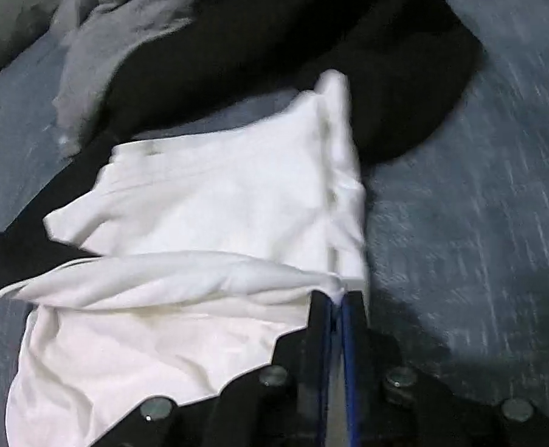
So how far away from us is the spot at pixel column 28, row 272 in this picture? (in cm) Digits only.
20.7
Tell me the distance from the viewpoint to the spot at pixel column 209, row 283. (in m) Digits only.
0.154
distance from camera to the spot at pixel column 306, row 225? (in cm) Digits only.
16.1
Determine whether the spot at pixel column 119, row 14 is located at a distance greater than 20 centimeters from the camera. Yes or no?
yes
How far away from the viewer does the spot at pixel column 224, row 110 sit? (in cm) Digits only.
23.4
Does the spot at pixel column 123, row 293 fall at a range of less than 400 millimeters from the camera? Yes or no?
yes
